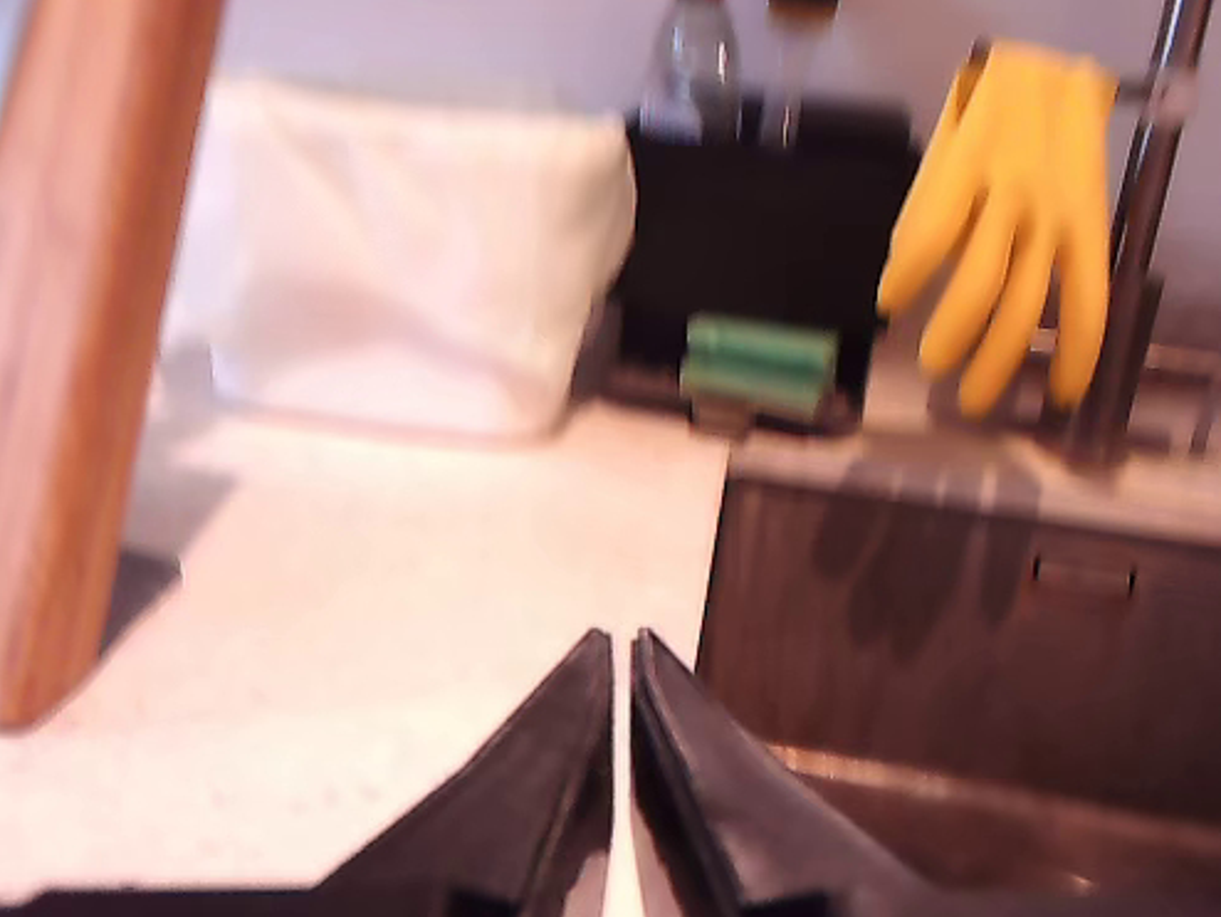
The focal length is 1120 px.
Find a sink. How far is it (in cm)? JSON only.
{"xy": [1031, 821], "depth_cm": 75.6}
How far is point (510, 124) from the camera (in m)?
0.59
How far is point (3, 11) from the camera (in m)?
0.34
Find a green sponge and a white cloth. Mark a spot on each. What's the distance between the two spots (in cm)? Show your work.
Green sponge: pixel (760, 359), depth ≈ 73.3 cm
White cloth: pixel (401, 263), depth ≈ 59.2 cm
Difference in the image plane ≈ 21.3 cm
Depth difference = 73.3 − 59.2 = 14.1 cm
Total distance = √(difference in the image plane² + depth difference²) = √(21.3² + 14.1²) = 25.5 cm
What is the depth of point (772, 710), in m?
0.78
